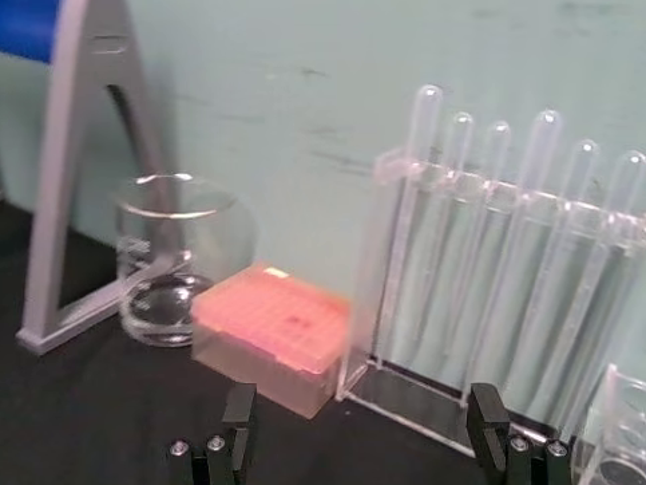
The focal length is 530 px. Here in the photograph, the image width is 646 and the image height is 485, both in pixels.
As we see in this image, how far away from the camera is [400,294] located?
407 mm

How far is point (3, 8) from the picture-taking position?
0.383 meters

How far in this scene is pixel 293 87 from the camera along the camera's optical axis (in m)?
0.404

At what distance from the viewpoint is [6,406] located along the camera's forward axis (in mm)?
350

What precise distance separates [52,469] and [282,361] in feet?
0.489

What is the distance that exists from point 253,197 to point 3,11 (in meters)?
0.228

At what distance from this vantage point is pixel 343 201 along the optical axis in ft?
1.363

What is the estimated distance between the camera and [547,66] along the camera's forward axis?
0.310 m

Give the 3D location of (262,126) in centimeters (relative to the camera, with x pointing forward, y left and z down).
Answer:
(43.0, 4.9, -9.5)

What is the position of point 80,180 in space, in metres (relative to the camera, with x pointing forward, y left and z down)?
(0.566, 0.258, -0.066)

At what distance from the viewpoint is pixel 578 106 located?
30.9cm

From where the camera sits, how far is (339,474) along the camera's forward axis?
0.330 m

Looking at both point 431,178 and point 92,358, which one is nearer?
point 431,178

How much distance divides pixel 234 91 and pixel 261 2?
7.4cm

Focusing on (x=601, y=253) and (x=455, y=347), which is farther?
(x=455, y=347)

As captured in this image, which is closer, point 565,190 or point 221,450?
point 221,450

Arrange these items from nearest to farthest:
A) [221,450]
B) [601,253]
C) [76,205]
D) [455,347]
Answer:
[221,450]
[601,253]
[455,347]
[76,205]

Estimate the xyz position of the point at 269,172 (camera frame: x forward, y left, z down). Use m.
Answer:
(0.441, 0.044, -0.059)

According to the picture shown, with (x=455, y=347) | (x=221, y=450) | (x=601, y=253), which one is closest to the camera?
(x=221, y=450)

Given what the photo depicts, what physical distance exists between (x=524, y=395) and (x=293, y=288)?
0.193 m

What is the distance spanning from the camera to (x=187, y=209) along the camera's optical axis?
446mm

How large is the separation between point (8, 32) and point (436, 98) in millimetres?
312

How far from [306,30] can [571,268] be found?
0.249 metres
